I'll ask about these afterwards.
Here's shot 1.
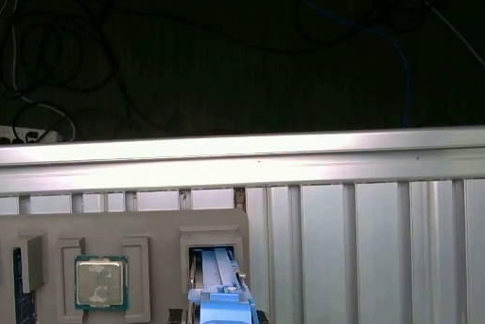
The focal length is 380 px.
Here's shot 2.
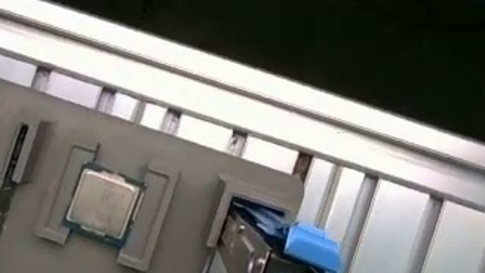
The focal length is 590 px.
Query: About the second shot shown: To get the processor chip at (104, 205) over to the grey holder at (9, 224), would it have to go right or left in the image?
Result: Left.
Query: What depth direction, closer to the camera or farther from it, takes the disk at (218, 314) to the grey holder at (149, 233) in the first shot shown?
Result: Farther.
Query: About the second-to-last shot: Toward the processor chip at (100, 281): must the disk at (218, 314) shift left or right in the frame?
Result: Left.
